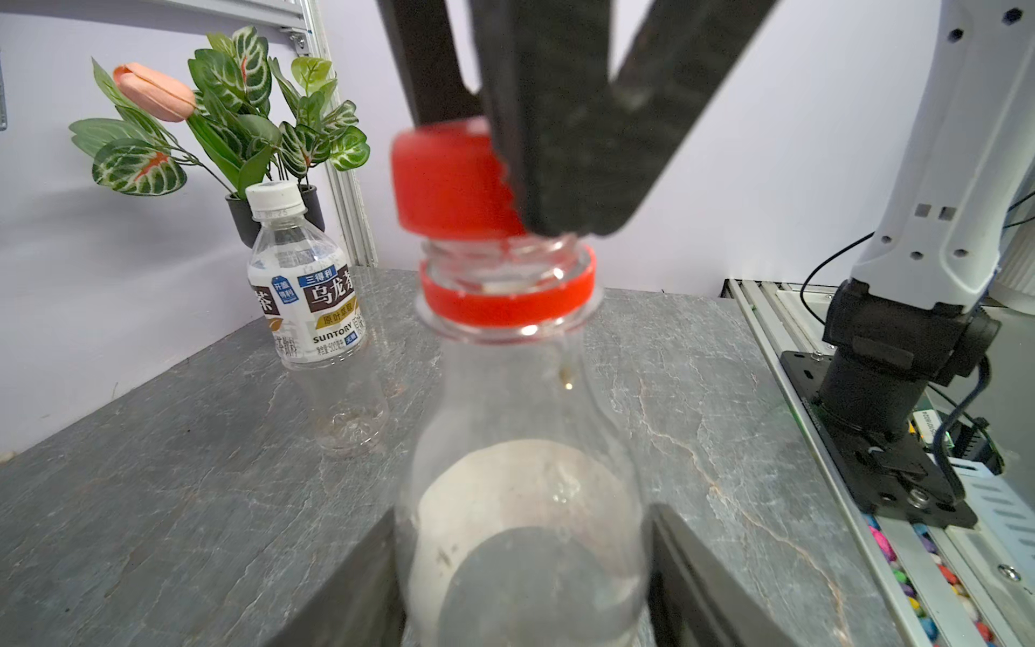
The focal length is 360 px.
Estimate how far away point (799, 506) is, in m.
0.270
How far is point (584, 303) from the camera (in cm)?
6.5
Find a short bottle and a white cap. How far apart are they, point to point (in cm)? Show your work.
Short bottle: at (299, 279), depth ≈ 24.9 cm
White cap: at (275, 198), depth ≈ 23.8 cm
Gap in the image plane ≈ 4.9 cm
Depth gap = 24.9 - 23.8 = 1.1 cm
Distance = √(gap in the image plane² + depth gap²) = √(4.9² + 1.1²) = 5.0 cm
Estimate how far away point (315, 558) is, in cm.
24.8
